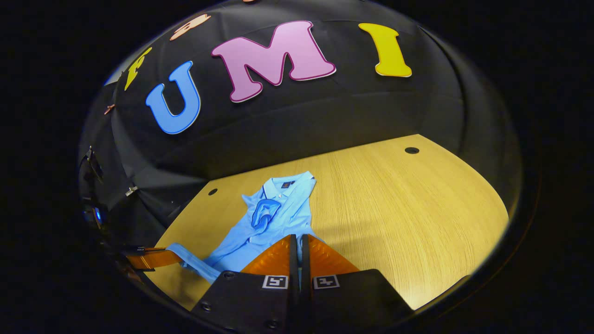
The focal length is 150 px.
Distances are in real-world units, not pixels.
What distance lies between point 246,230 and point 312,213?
0.511 feet

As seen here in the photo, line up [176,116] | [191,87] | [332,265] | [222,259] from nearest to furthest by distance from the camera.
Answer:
[332,265] → [222,259] → [191,87] → [176,116]

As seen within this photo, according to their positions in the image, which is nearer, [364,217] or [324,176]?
[364,217]

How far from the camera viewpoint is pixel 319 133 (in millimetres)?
533

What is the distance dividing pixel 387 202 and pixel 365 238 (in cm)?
10.4

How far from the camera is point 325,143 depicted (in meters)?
0.563

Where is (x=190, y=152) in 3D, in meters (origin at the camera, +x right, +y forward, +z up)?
(-0.491, 0.554, 0.098)

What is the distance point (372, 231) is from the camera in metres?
0.220

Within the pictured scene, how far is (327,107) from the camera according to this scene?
0.460m

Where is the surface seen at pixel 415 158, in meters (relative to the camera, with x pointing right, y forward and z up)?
(0.359, 0.350, 0.044)

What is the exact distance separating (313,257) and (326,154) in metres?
0.520

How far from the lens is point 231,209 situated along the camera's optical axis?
431 millimetres

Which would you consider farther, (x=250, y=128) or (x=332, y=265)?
(x=250, y=128)

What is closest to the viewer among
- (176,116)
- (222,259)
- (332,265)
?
(332,265)

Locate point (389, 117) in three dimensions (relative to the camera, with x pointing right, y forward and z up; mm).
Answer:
(355, 460, 235)

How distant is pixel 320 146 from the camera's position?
0.576 meters

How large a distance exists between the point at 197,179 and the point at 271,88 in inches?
26.26

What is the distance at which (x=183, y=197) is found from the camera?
0.688m

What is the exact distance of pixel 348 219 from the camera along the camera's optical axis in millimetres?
267

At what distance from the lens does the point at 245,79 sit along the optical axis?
377mm

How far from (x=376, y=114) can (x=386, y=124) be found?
0.225 ft

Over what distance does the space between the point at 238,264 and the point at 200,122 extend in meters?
0.558
